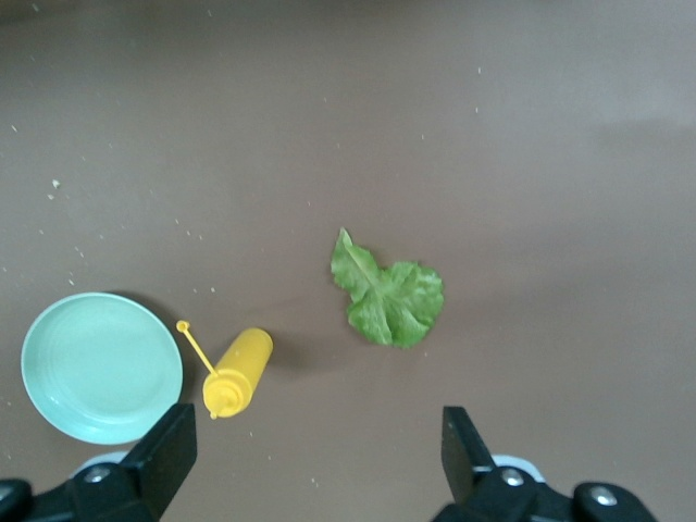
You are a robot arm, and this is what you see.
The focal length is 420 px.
To line up with the yellow squeeze bottle, the gripper must shift left.
To center on the green lettuce leaf, the arm must translate right.
Along the gripper's pointing direction, the yellow squeeze bottle lies ahead of the fingertips by 23 cm.
The approach depth from the fingertips to the green lettuce leaf is about 36 cm.
